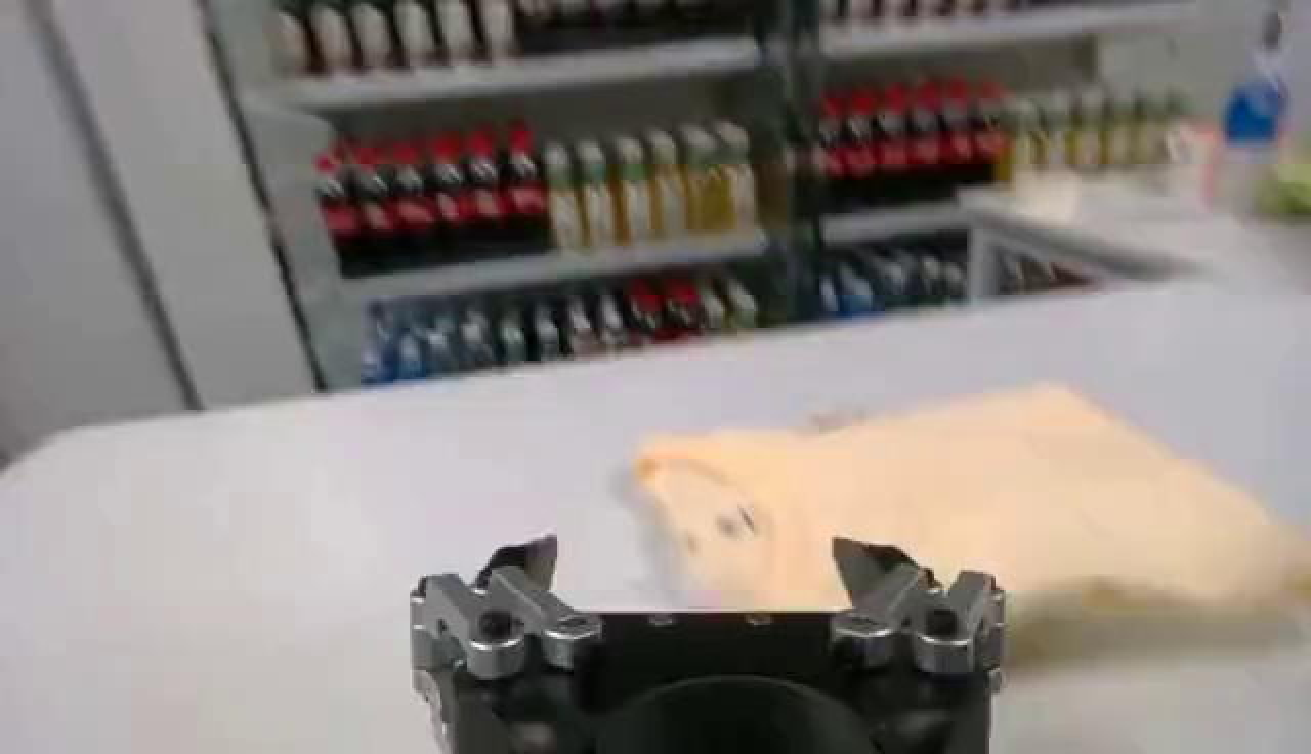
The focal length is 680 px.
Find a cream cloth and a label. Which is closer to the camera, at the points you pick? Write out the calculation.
Cream cloth: pixel (1004, 482), depth: about 36.9 cm
Label: pixel (371, 29), depth: about 120.6 cm
Depths: 36.9 < 120.6
Closer to the camera: cream cloth
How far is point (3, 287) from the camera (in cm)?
178.9
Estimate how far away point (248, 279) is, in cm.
186.3
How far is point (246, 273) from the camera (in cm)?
185.5
